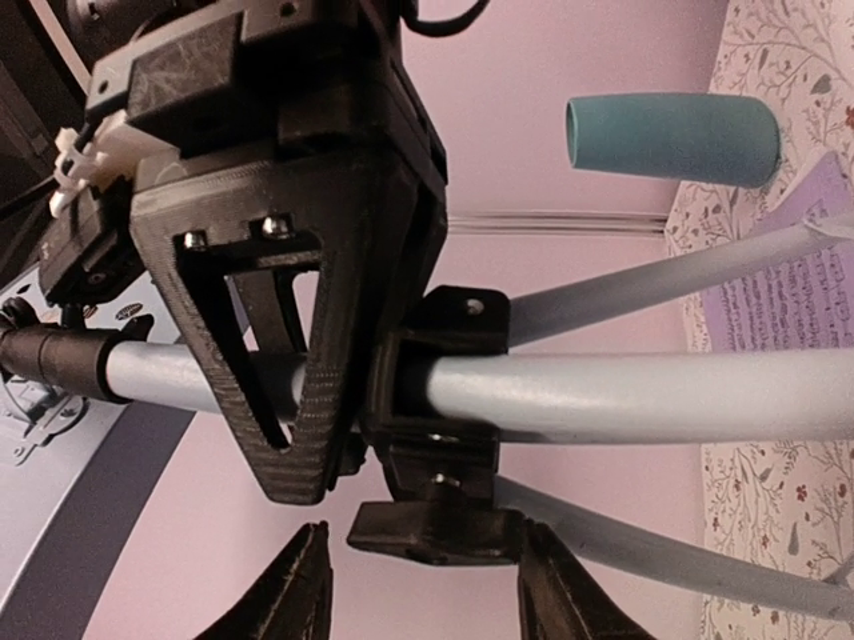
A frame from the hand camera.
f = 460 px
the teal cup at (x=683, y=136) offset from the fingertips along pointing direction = 325 mm.
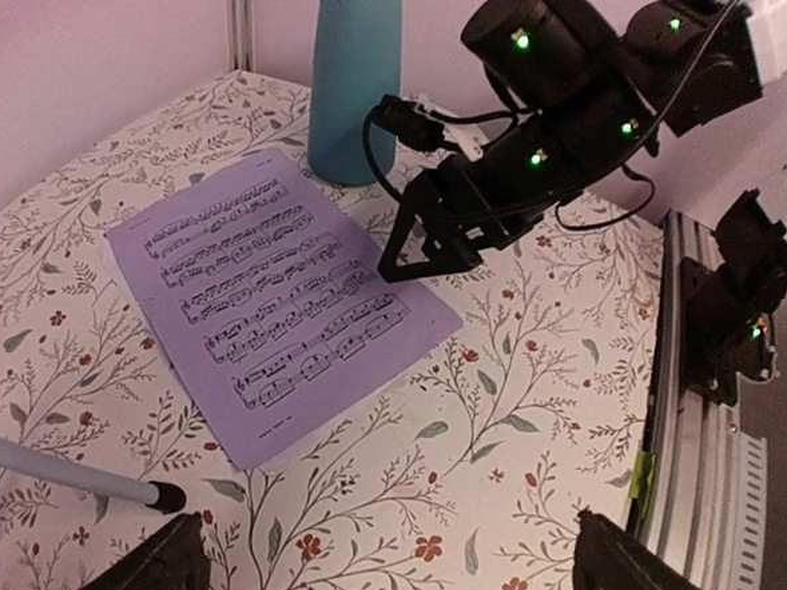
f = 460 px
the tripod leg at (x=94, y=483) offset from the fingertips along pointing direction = 71 mm.
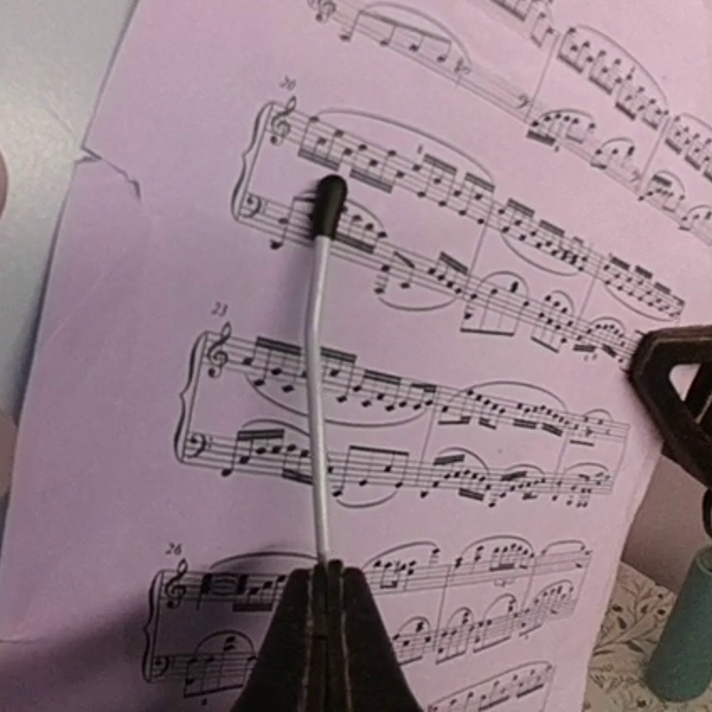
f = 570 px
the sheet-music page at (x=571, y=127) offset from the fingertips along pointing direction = 74 mm.
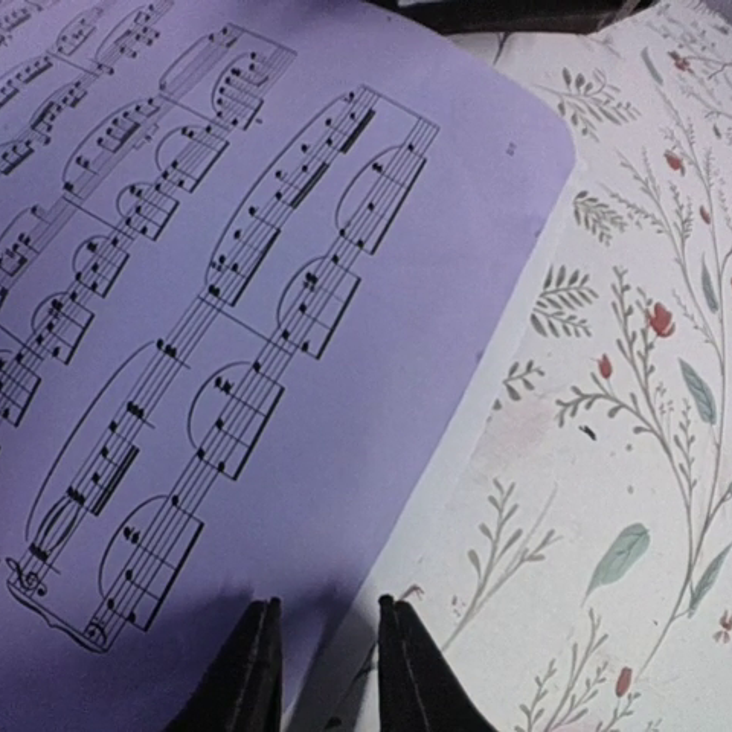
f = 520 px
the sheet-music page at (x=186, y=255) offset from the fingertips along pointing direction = 52 mm.
